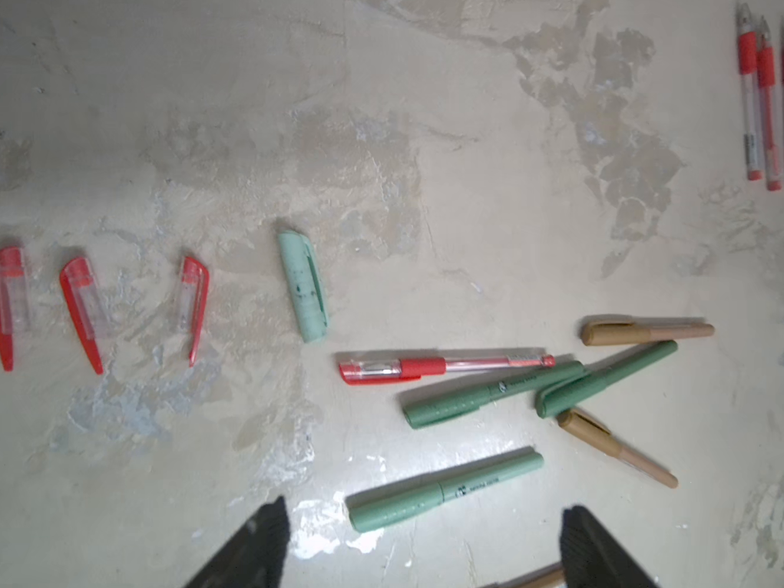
* **lateral and vertical TCP move to the pale mint pen cap at [298, 257]:** Left 6.4 cm / up 1.3 cm.
* **estimated depth of the pale mint pen cap at [298, 257]:** 21.2 cm.
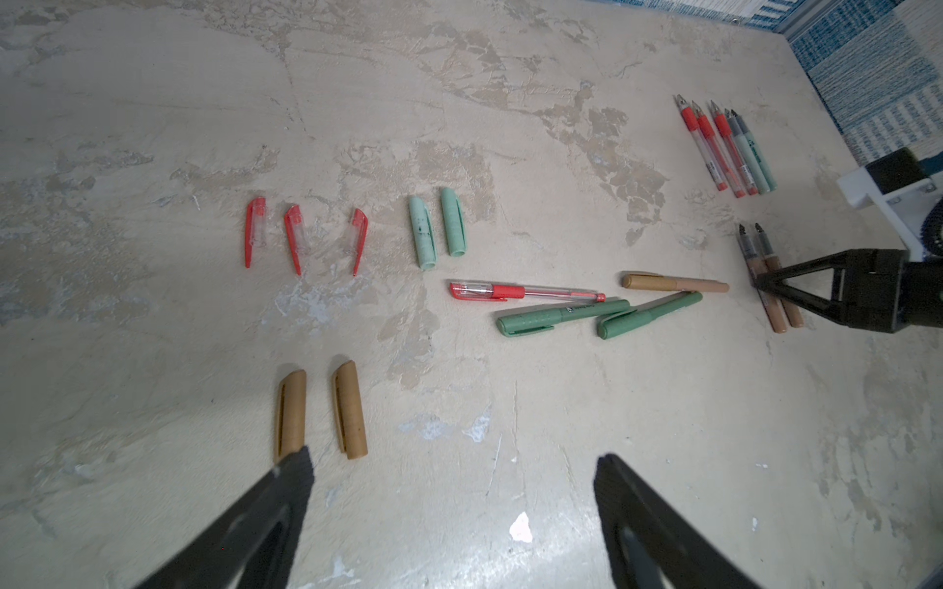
* **estimated depth of the tan pen at [633, 281]:** 31.8 cm.
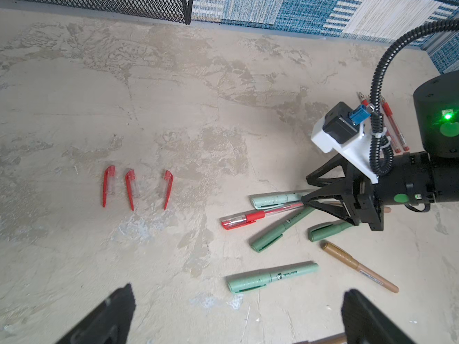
* **estimated depth of the red pen at [242, 219]:** 33.2 cm.
